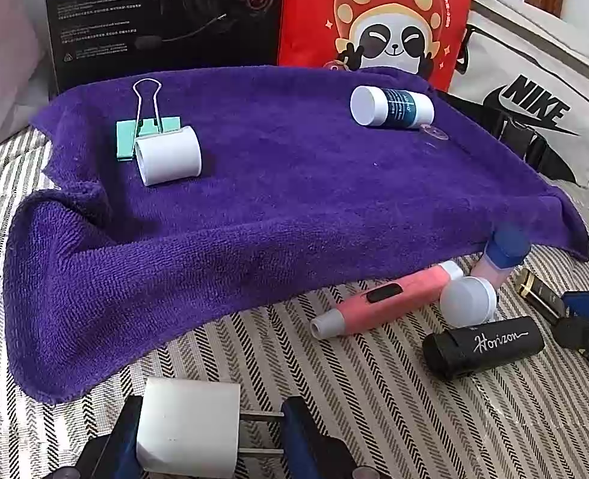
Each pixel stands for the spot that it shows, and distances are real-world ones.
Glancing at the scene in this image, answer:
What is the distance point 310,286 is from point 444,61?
0.389 metres

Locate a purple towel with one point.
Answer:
(281, 207)

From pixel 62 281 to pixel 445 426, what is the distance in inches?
5.94

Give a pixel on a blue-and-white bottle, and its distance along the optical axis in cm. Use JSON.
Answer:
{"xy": [393, 106], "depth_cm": 29.7}

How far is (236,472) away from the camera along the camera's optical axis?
99mm

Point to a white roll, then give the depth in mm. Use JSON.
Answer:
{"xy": [168, 156], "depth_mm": 184}

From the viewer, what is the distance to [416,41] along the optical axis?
14.09 inches

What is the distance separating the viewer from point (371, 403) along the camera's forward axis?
0.419 ft

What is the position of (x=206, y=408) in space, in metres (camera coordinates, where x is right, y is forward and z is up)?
(-0.024, 0.093, -0.047)

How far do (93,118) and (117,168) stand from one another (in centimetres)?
4.8

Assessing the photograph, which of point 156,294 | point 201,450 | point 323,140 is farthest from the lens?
point 323,140

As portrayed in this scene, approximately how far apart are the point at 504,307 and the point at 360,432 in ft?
0.398

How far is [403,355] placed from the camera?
0.147 metres

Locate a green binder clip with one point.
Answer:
(131, 135)

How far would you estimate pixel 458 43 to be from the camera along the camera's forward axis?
383 millimetres

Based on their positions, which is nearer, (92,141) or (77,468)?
(77,468)

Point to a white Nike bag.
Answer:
(540,105)

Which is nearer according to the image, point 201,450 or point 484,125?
point 201,450

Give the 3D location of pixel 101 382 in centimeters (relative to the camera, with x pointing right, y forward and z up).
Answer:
(-6.8, 11.1, -5.0)

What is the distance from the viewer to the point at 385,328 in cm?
15.6

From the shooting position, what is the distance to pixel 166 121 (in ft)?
0.717

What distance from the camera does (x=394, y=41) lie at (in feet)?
1.139

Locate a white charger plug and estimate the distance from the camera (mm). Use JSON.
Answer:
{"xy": [188, 430], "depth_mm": 87}
